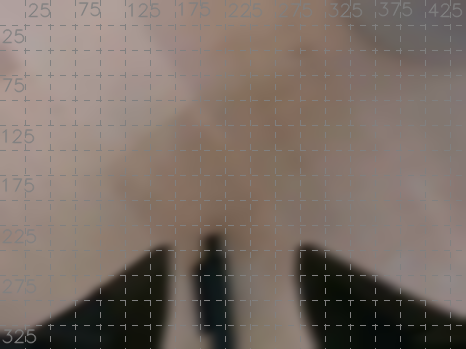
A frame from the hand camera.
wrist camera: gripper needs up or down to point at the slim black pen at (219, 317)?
down
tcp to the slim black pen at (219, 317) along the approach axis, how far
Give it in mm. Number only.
20
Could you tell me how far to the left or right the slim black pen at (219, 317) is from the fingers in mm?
left by 2
